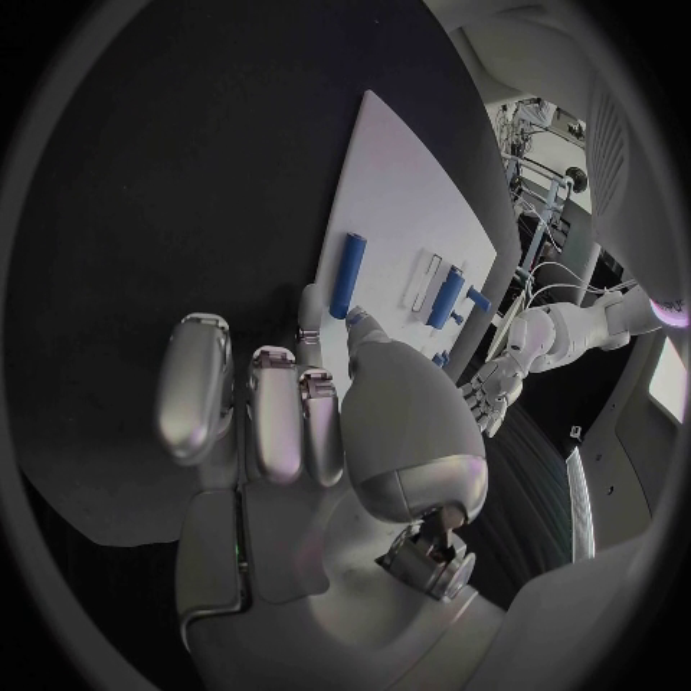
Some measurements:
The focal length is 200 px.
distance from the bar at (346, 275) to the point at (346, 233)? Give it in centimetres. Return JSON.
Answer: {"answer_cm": 2.5}
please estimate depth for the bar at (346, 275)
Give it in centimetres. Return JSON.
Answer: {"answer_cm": 12.7}
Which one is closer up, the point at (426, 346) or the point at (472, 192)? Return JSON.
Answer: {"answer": "point at (472, 192)"}
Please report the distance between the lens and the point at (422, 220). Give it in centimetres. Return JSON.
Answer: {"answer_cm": 15.9}
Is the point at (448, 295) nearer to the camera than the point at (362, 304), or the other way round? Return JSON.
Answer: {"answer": "point at (362, 304)"}
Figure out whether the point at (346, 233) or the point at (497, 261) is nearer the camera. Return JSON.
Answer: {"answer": "point at (346, 233)"}
